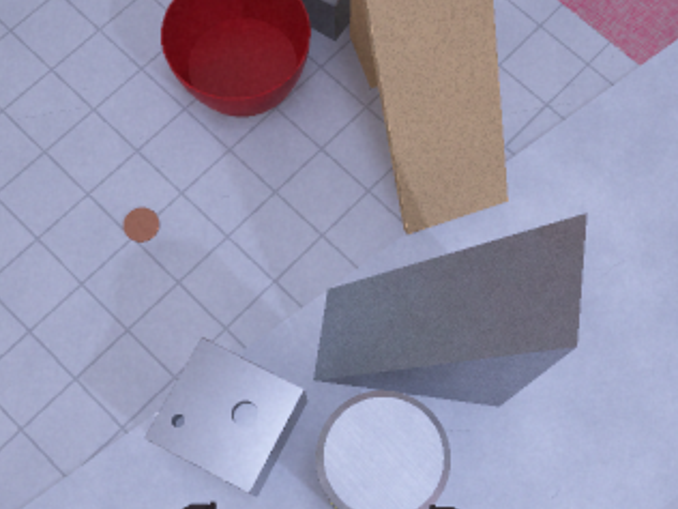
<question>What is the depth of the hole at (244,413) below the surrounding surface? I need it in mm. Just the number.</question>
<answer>11</answer>
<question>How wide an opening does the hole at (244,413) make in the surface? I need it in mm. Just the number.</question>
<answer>15</answer>
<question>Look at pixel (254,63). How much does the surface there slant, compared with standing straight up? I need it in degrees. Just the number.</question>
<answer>90</answer>
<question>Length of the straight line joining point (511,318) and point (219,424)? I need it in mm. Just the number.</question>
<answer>184</answer>
